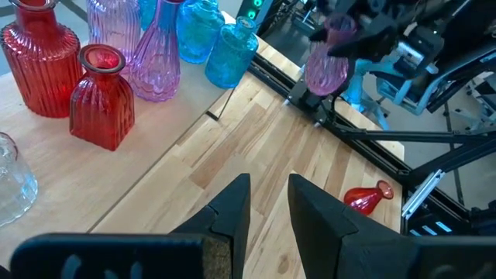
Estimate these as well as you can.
**Split the photo with one vertical cut so the blue vase seen at (236,45) and the ribbed pink vase seen at (326,68) land in different parts: is the blue vase seen at (236,45) in the right or left part?**
Left.

**If this photo were flipped horizontally, which side of the ribbed pink vase seen at (326,68) would the blue vase seen at (236,45) appear on, right or left?**
Right.

